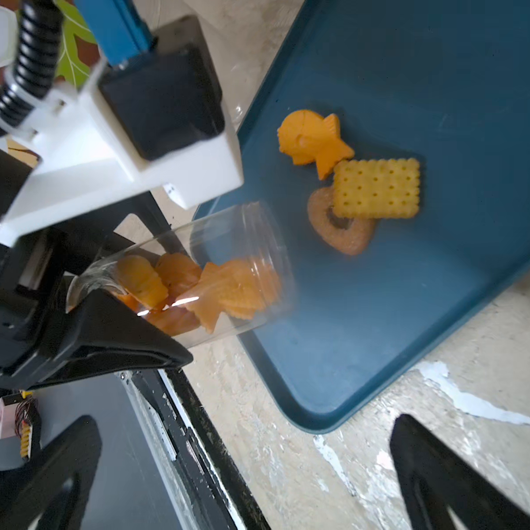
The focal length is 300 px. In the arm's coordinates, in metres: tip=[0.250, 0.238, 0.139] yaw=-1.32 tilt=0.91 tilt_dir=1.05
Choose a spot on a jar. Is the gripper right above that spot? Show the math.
Jar: pixel (205, 280)
Going straight down, the gripper lands at: (382, 370)
Offset right in the picture ≈ -0.060 m
Offset up in the picture ≈ 0.049 m
Picture right, in the arm's axes = (cos(yaw), sin(yaw)) = (cos(-1.32), sin(-1.32)) = (0.248, -0.969)
Picture up, in the arm's axes = (-sin(yaw), cos(yaw)) = (0.969, 0.248)
Move = offset right · picture right + offset up · picture up = -0.060 · (0.248, -0.969) + 0.049 · (0.969, 0.248) = (0.033, 0.070) m
Target = tip + move = (0.250, 0.238) + (0.033, 0.070) = (0.283, 0.308) m
Distance to move = √(0.033² + 0.070²) = 0.077 m
Lined up (within 0.02 m)? 0.077 ≥ 0.02, so no
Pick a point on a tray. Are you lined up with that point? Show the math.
Tray: pixel (520, 92)
Going straight down, the gripper lands at: (382, 370)
Offset right in the picture ≈ 0.074 m
Offset up in the picture ≈ 0.136 m
Picture right, in the arm's axes = (cos(yaw), sin(yaw)) = (cos(-1.32), sin(-1.32)) = (0.248, -0.969)
Picture up, in the arm's axes = (-sin(yaw), cos(yaw)) = (0.969, 0.248)
Move = offset right · picture right + offset up · picture up = 0.074 · (0.248, -0.969) + 0.136 · (0.969, 0.248) = (0.150, -0.038) m
Target = tip + move = (0.250, 0.238) + (0.150, -0.038) = (0.400, 0.200) m
Distance to move = √(0.150² + (-0.038)²) = 0.155 m
Lined up (within 0.02 m)? 0.155 ≥ 0.02, so no
